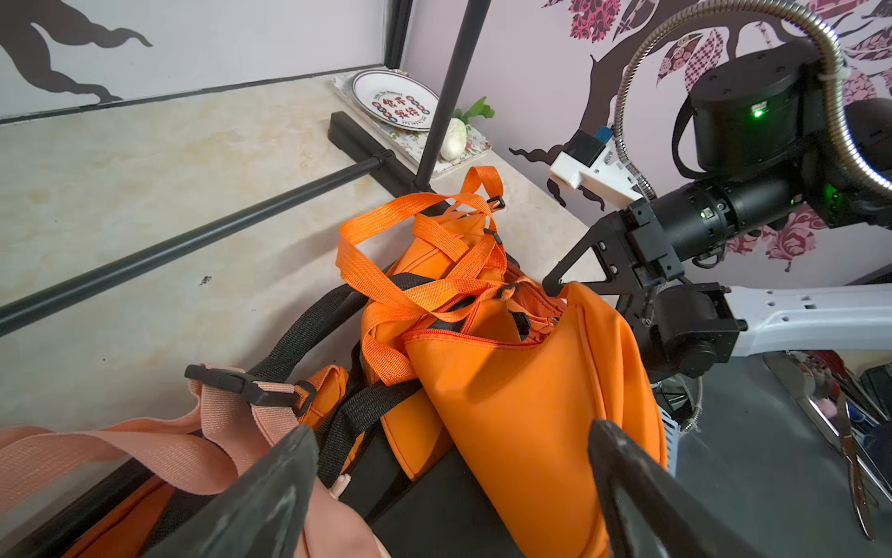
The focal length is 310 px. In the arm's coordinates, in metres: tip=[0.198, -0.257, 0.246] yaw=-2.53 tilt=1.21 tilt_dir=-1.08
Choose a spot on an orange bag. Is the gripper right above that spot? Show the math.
Orange bag: pixel (518, 396)
Spot straight below the gripper: (369, 511)
Error right in the image ≈ 0.074 m
Error up in the image ≈ 0.050 m
Image right, in the arm's axes = (cos(yaw), sin(yaw)) = (cos(-2.53), sin(-2.53)) = (-0.819, -0.574)
Image up, in the arm's axes = (-sin(yaw), cos(yaw)) = (0.574, -0.819)
Move = error right × image right + error up × image up = 0.074 × (-0.819, -0.574) + 0.050 × (0.574, -0.819) = (-0.032, -0.083) m
New position = tip + move = (0.198, -0.257) + (-0.032, -0.083) = (0.166, -0.340) m
Length of the move = √((-0.032)² + (-0.083)²) = 0.089 m
Lined up (within 0.02 m)? 0.089 ≥ 0.02, so no
